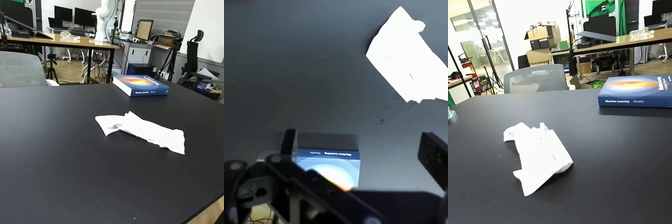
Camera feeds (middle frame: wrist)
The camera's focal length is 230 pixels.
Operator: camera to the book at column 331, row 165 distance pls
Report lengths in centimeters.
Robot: Maybe 66 cm.
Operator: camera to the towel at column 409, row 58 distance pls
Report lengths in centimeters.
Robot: Maybe 53 cm.
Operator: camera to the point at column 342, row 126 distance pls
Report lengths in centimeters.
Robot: Maybe 63 cm.
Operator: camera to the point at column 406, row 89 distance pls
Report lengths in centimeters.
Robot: Maybe 57 cm.
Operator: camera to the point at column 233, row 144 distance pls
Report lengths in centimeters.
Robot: Maybe 68 cm.
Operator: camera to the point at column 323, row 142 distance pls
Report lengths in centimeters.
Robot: Maybe 66 cm.
